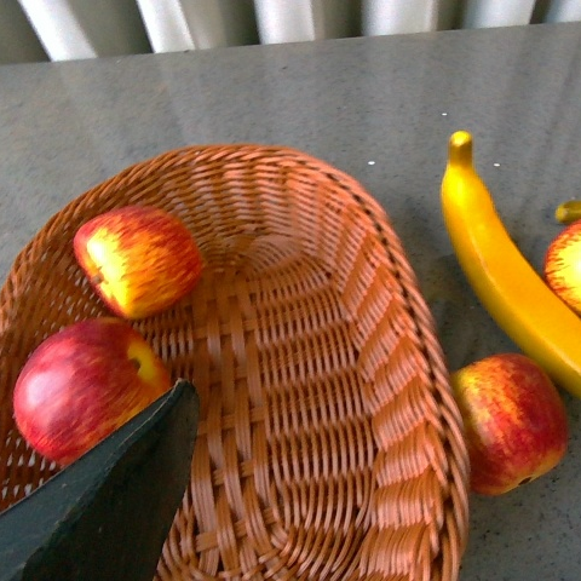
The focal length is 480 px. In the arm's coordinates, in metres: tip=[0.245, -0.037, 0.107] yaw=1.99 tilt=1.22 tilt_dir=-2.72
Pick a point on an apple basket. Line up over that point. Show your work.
Apple basket: pixel (328, 472)
Spot straight below the gripper: (354, 569)
Error right in the picture ~ -0.014 m
Error up in the picture ~ 0.047 m
Picture right, in the arm's axes = (cos(yaw), sin(yaw)) = (cos(1.99), sin(1.99)) = (-0.407, 0.913)
Picture up, in the arm's axes = (-sin(yaw), cos(yaw)) = (-0.913, -0.407)
Move = error right * picture right + error up * picture up = -0.014 * (-0.407, 0.913) + 0.047 * (-0.913, -0.407) = (-0.037, -0.032) m
Goal = tip + move = (0.245, -0.037) + (-0.037, -0.032) = (0.208, -0.069) m
Length of the move = sqrt((-0.037)**2 + (-0.032)**2) = 0.049 m
Lined up already (within 0.02 m)? 0.049 >= 0.02, so no
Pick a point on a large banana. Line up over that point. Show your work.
Large banana: pixel (511, 291)
Spot straight below the gripper: (354, 569)
Error right in the picture ~ 0.100 m
Error up in the picture ~ 0.156 m
Picture right, in the arm's axes = (cos(yaw), sin(yaw)) = (cos(1.99), sin(1.99)) = (-0.407, 0.913)
Picture up, in the arm's axes = (-sin(yaw), cos(yaw)) = (-0.913, -0.407)
Move = error right * picture right + error up * picture up = 0.100 * (-0.407, 0.913) + 0.156 * (-0.913, -0.407) = (-0.183, 0.028) m
Goal = tip + move = (0.245, -0.037) + (-0.183, 0.028) = (0.062, -0.009) m
Length of the move = sqrt((-0.183)**2 + 0.028**2) = 0.185 m
Lined up already (within 0.02 m)? 0.185 >= 0.02, so no
